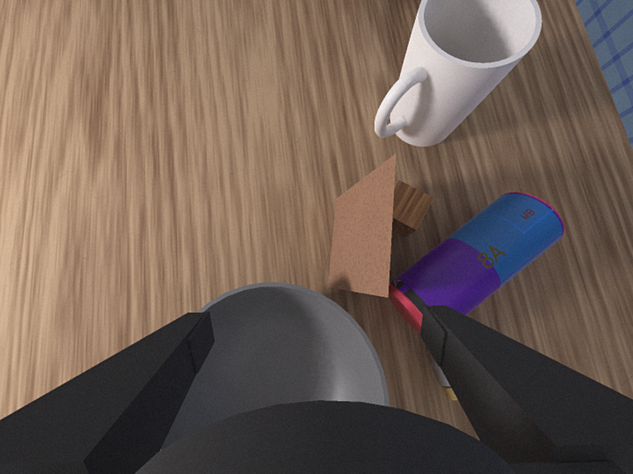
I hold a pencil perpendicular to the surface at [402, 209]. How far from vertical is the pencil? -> 0°
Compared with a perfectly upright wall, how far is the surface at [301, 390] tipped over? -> 90°
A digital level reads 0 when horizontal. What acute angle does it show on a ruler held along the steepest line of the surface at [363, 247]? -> 70°
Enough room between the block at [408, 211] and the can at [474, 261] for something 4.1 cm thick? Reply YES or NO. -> NO
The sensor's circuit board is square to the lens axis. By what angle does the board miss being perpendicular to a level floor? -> 79°
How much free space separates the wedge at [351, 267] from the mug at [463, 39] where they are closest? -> 4.6 cm
